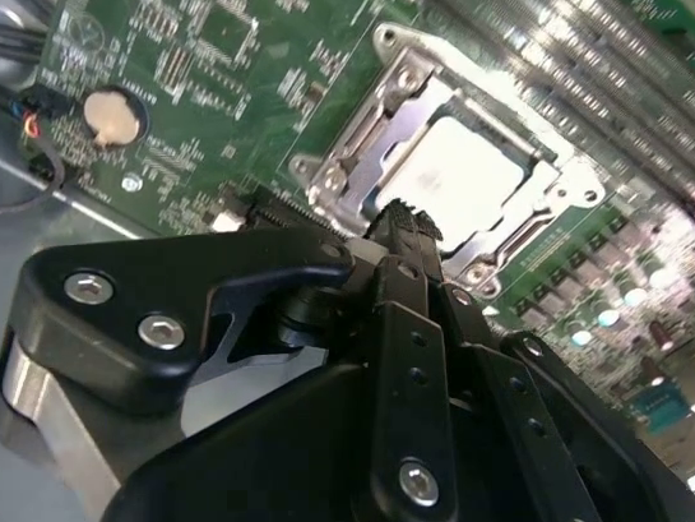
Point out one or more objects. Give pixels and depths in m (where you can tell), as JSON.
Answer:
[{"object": "small flat silvery-grey square cpu", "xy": [467, 175], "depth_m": 0.179}, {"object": "big window", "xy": [346, 139]}, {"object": "green motherboard", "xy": [217, 73], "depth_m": 0.177}]

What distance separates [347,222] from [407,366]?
4.77 inches

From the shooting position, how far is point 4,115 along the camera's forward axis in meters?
0.21

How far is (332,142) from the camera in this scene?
0.18 m

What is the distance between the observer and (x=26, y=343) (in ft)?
0.23

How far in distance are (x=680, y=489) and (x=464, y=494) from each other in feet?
0.15

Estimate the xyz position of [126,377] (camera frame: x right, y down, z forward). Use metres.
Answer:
(-0.029, 0.015, 0.066)

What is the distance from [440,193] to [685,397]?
139 mm

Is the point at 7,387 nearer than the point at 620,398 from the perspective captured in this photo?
Yes

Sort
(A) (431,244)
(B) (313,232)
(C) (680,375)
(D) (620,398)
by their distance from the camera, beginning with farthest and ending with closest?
(D) (620,398) > (C) (680,375) > (A) (431,244) > (B) (313,232)

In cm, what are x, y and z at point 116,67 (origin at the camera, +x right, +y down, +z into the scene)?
(-8.1, -6.8, 18.0)

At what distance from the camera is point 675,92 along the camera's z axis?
162mm

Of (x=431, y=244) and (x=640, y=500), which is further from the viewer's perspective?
(x=431, y=244)

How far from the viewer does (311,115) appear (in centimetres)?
18.1

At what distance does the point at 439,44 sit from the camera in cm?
16.2

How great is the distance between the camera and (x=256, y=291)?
9.4cm

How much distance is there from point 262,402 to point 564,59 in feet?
0.48

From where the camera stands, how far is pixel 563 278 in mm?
202
